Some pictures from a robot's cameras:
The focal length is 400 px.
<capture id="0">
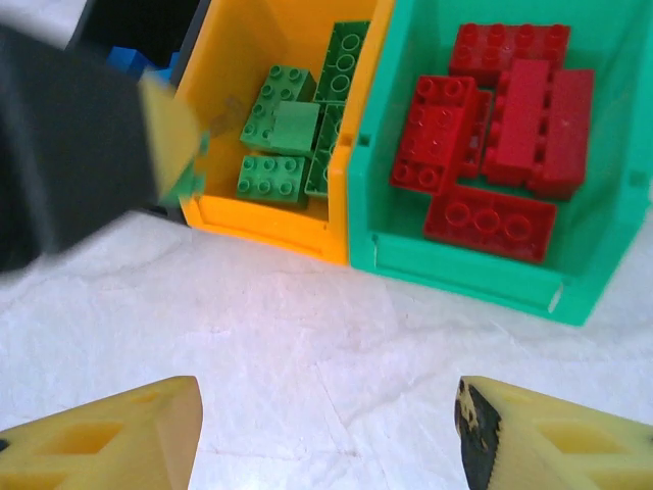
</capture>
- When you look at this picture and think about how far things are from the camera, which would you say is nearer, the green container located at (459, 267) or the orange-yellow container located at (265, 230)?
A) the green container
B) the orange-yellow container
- A
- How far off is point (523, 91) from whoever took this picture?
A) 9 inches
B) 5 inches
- A
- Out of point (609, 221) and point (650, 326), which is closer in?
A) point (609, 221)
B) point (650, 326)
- A
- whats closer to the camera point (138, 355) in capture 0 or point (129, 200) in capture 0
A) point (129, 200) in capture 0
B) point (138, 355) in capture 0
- A
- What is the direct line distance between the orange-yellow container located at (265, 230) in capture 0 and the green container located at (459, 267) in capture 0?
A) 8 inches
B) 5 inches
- B
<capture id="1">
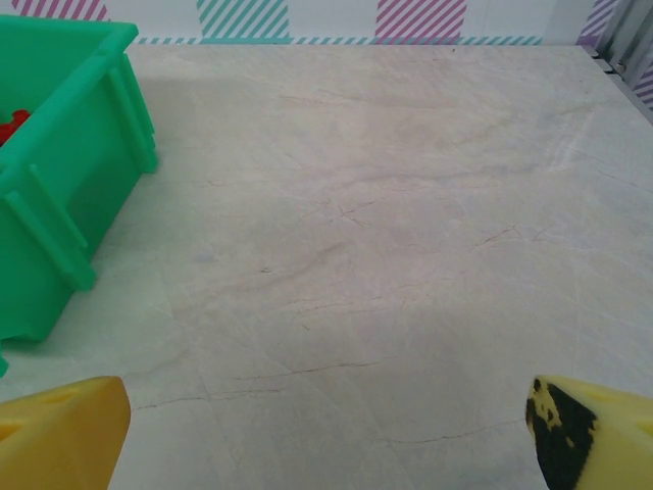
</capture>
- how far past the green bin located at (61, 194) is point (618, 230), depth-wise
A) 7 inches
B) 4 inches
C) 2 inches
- C
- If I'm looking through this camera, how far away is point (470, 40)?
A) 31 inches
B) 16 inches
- B
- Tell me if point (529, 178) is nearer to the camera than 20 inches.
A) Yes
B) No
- A
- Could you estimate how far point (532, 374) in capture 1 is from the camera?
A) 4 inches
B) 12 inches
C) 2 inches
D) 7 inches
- D
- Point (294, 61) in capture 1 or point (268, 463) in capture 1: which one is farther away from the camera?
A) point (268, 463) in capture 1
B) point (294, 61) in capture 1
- B
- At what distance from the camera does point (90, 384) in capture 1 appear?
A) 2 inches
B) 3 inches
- B
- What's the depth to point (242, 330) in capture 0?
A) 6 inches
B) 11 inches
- B
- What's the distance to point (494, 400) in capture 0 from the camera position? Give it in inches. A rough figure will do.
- 3 inches.
